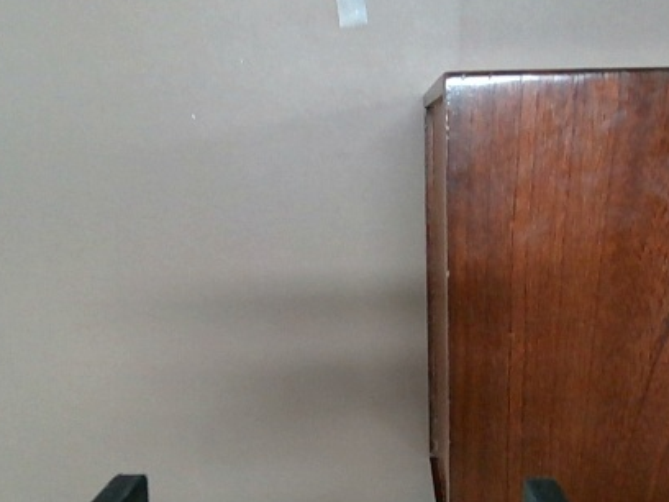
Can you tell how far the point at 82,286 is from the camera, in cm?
60.0 centimetres

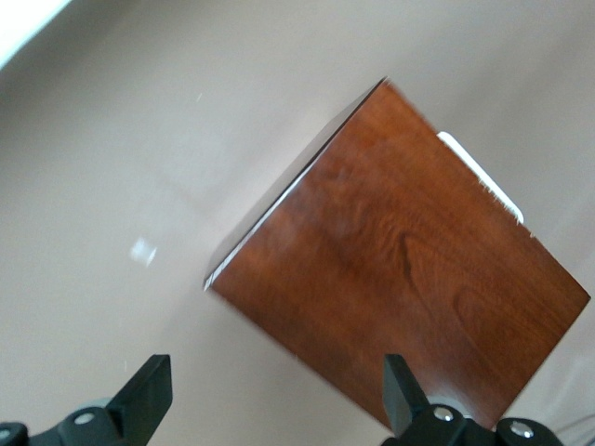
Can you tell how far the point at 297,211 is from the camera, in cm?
33.2 centimetres

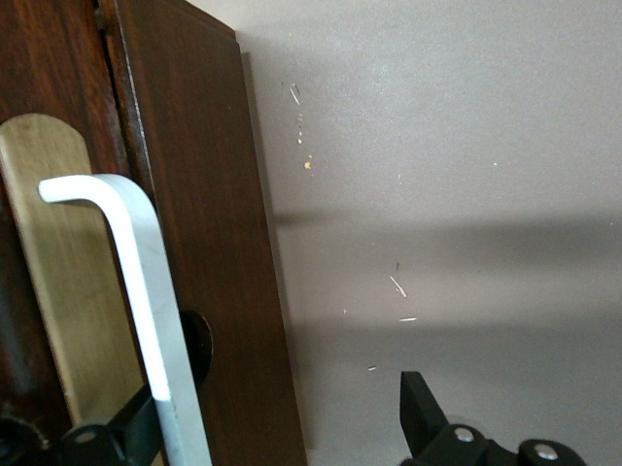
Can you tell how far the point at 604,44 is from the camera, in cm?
18.6 centimetres

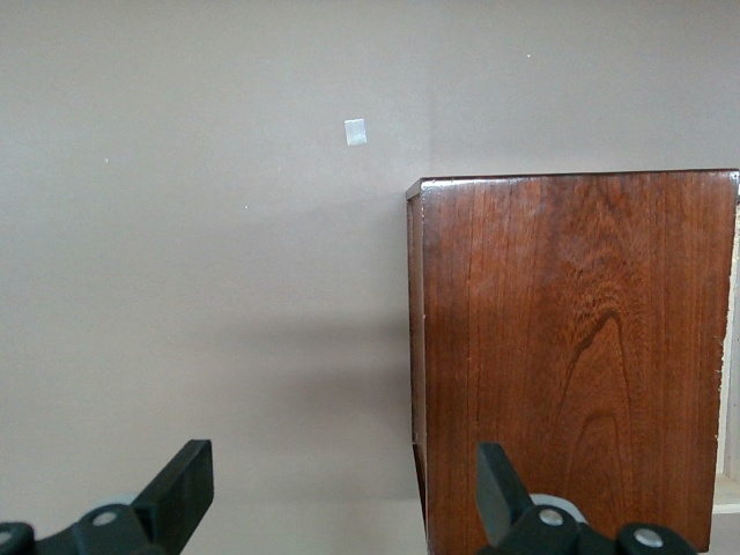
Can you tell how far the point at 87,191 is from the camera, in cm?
56.3 centimetres

